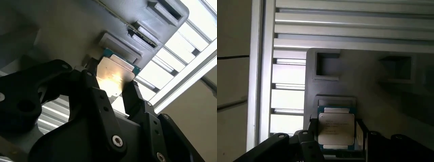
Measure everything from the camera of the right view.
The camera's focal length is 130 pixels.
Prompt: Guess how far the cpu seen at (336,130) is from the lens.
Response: Close to 15.6 cm.

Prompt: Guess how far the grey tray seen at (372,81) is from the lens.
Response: Close to 20.1 cm.

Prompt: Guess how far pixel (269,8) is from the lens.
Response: Close to 20.7 cm.

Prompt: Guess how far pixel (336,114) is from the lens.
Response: Close to 15.7 cm.

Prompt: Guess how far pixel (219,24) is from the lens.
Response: Close to 102.4 cm.

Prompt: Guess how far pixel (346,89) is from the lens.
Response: Close to 20.1 cm.

